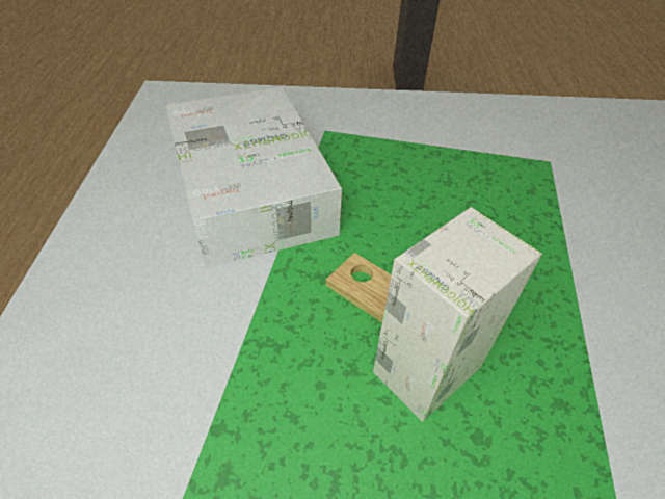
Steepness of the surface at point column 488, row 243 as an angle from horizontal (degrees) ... 0 degrees
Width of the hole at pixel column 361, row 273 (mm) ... 22 mm
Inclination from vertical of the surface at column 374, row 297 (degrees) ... 90 degrees
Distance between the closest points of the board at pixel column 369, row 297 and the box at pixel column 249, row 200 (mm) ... 37 mm
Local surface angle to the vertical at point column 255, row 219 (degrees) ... 0 degrees
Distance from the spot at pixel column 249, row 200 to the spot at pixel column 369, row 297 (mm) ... 144 mm
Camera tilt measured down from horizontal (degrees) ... 47 degrees
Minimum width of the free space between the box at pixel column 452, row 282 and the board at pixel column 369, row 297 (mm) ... 26 mm
